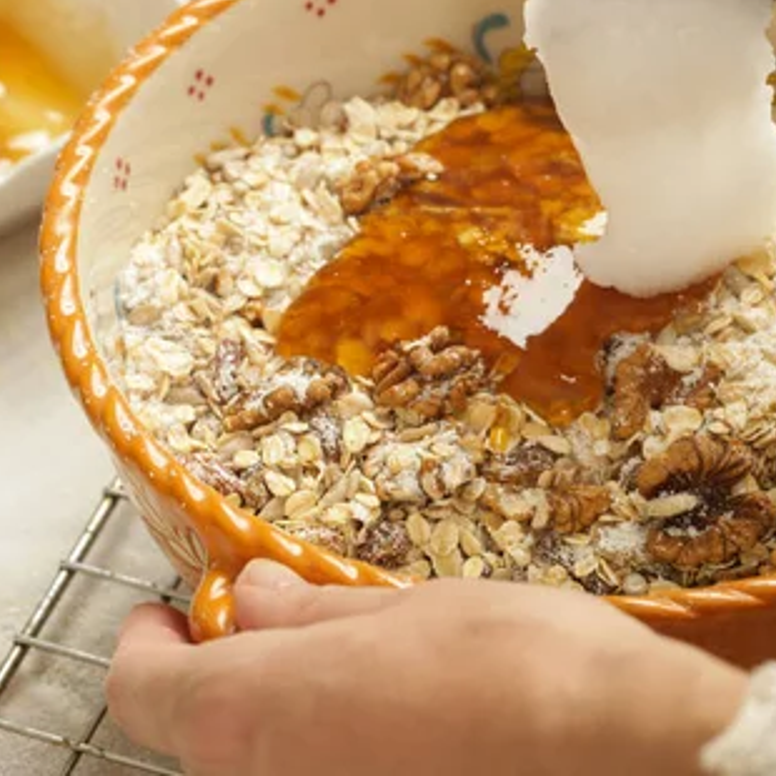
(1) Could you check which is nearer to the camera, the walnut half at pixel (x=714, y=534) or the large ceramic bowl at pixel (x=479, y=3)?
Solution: the walnut half
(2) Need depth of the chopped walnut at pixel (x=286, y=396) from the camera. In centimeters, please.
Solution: around 64.7cm
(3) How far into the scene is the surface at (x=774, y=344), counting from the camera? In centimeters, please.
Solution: around 65.5cm
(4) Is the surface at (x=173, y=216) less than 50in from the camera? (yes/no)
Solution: yes
